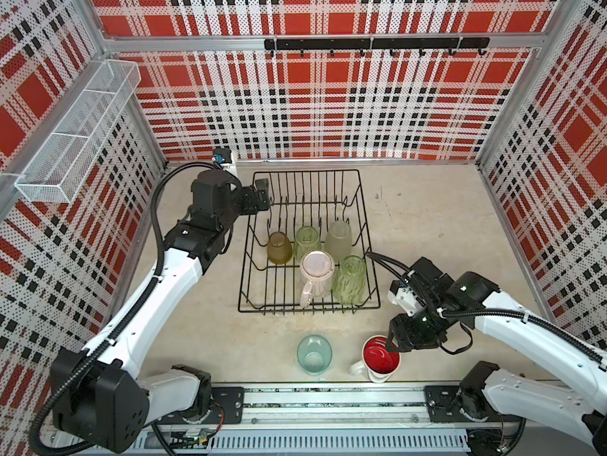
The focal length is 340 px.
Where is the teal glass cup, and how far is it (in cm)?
(314, 352), 81.6 cm
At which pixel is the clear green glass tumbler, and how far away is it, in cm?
(350, 277), 78.6 cm
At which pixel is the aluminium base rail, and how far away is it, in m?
(346, 423), 0.737 m
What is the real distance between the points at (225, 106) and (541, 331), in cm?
99.2
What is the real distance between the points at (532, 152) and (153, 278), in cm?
106.1
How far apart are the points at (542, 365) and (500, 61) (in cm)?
82.4
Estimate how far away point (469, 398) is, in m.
0.653
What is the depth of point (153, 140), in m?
1.176
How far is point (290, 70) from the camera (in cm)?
100.6
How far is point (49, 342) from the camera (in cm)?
73.6
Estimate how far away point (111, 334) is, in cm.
42.6
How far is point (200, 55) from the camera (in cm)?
95.9
